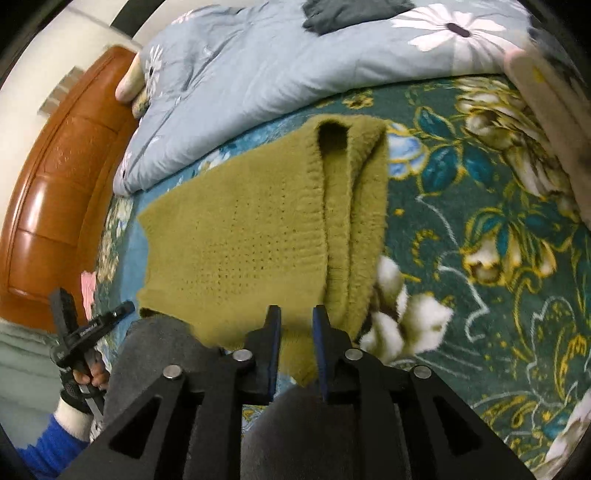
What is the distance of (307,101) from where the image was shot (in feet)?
0.89

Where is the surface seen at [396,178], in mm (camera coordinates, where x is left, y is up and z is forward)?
(-99, 74, 196)

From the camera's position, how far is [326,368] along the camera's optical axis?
0.244 feet

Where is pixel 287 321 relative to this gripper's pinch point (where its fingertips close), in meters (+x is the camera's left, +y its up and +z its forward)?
(0.006, -0.017, 0.047)

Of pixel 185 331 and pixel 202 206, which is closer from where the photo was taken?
pixel 185 331

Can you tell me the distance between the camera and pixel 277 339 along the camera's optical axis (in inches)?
3.63

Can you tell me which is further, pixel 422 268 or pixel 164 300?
pixel 164 300

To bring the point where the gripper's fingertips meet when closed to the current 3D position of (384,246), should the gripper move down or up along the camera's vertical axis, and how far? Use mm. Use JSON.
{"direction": "up", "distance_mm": 44}

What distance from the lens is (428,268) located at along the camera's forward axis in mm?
164

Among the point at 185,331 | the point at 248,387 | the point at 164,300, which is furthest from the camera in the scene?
the point at 164,300

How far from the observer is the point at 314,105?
27.6cm

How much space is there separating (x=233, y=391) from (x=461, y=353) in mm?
171

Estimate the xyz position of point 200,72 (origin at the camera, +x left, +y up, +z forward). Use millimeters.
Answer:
(345, 663, 575)

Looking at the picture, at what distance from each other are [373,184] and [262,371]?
17.9cm

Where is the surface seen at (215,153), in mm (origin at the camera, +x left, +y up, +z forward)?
(150, 190, 380)

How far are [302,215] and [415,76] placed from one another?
23.9 centimetres

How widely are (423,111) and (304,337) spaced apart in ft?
0.88

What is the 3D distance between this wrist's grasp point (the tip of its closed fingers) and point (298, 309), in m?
0.04

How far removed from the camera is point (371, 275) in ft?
0.58

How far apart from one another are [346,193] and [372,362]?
5.69 inches

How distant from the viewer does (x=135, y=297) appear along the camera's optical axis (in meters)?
0.44

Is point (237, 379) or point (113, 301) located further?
point (113, 301)

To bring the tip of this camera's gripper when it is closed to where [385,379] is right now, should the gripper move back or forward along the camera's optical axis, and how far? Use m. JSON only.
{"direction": "back", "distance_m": 0.061}

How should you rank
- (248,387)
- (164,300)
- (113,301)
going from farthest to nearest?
(113,301)
(164,300)
(248,387)

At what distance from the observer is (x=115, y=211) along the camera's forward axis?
0.72m

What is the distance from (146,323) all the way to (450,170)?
0.37 metres

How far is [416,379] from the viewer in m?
0.06
